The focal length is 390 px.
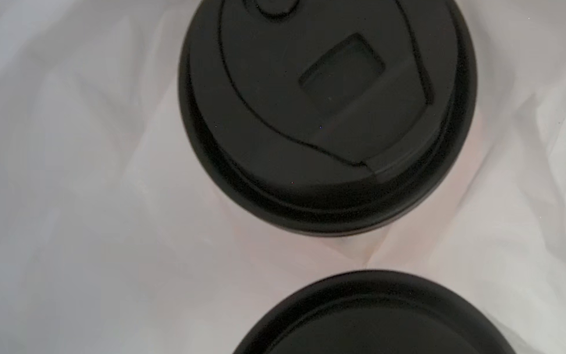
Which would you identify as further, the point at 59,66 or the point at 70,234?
the point at 59,66

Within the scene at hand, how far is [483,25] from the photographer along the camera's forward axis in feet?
0.91

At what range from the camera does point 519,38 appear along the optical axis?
27.0 cm

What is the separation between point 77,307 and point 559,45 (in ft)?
1.28

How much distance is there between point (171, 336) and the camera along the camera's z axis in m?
0.28

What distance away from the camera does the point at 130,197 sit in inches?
12.22

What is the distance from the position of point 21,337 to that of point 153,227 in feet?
0.35

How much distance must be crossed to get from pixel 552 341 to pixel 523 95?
16.6 cm

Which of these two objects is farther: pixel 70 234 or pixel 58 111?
pixel 58 111

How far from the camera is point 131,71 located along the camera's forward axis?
33.0 centimetres

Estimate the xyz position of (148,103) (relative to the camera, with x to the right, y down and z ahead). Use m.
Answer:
(-0.093, -0.049, 0.322)

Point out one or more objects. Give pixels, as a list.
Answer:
- clear plastic carrier bag (4, 217)

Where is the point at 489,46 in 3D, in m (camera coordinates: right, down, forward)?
(0.157, -0.094, 0.274)

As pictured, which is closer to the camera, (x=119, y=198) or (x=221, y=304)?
(x=221, y=304)

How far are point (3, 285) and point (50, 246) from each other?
3.8cm

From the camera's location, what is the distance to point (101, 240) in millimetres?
309

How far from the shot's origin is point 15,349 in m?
0.31

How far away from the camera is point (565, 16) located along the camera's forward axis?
10.42 inches
